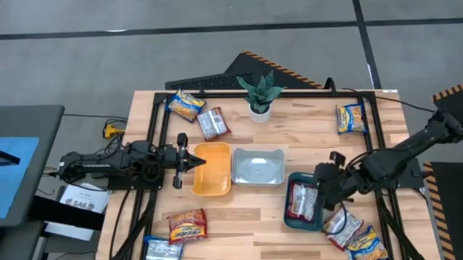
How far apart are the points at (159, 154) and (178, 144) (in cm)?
7.2
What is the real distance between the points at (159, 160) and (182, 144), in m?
0.092
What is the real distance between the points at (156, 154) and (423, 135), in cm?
78.6
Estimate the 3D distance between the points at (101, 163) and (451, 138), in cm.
103.2
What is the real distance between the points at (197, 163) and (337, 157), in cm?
46.0
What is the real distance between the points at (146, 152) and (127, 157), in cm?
11.6
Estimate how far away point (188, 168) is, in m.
0.895
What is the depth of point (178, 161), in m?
0.869
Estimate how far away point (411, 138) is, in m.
0.657
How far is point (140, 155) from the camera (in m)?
0.781
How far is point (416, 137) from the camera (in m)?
0.654
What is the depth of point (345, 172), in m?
0.746
